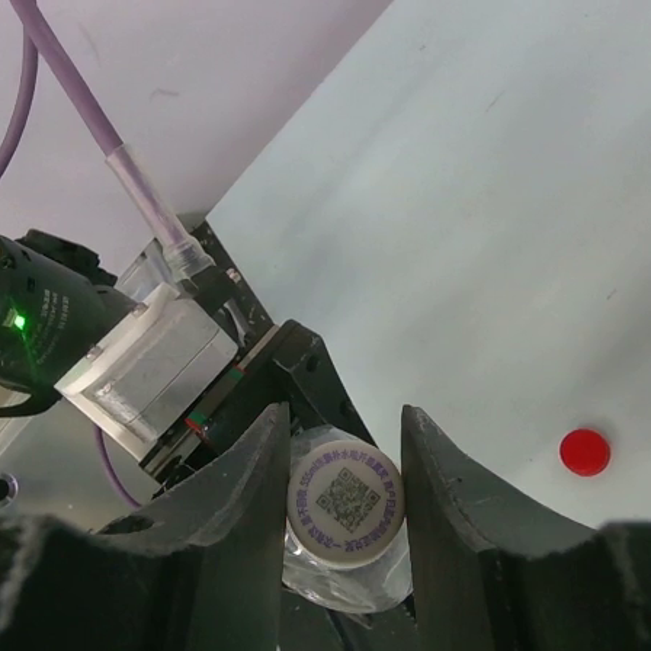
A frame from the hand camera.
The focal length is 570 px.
Operator: In a pixel editor, which arrow, right or left, would you hold to drag a marker placed on the white cap at (343,490) over to the red cap at (583,449)?
A) left
B) right
Robot: B)
Operator: Imagine a barrier running down the right edge of the frame. Which would be nearer to it sideways, the white cap at (343,490) or the red cap at (583,449)?
A) the red cap
B) the white cap
Robot: A)
